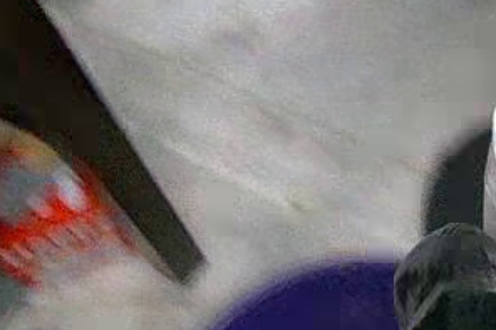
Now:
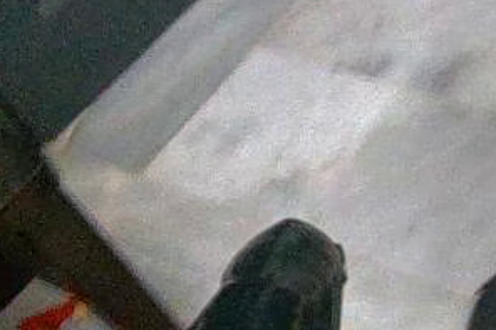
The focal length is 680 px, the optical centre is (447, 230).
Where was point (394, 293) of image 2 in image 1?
[352, 158]
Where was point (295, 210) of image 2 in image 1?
[249, 66]
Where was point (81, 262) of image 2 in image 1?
[59, 92]
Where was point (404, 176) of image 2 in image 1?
[363, 40]
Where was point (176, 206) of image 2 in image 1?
[117, 53]
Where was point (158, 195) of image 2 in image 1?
[101, 42]
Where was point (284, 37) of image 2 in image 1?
out of view
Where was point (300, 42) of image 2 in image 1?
out of view
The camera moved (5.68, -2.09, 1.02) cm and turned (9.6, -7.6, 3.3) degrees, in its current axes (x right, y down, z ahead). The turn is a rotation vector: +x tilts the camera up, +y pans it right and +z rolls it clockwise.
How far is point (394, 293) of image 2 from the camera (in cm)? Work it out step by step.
Same point in image 1: (352, 158)
Lens distortion: small
Without the rotation = (352, 158) rotated by (-9.6, 7.6, -3.3) degrees = (442, 275)
Parallax in x = 442 − 394 = 48 px
Pixels from centre = 442 − 447 = -5 px
Depth = (focal length × move right − pixels from centre × move ahead) / parallax = (680 × 5.68 − (-5) × 1.02) / 48 = (3862.4 − (-5.1)) / 48 = 3867.5 / 48 = 80.6 cm
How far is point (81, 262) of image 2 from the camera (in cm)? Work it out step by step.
Same point in image 1: (59, 92)
Lens distortion: small
Without the rotation = (59, 92) rotated by (-9.6, 7.6, -3.3) degrees = (172, 231)
Parallax in x = 172 − 81 = 91 px
Pixels from centre = 172 − 447 = -275 px
Depth = (focal length × move right − pixels from centre × move ahead) / parallax = (680 × 5.68 − (-275) × 1.02) / 91 = (3862.4 − (-280.5)) / 91 = 4142.9 / 91 = 45.5 cm
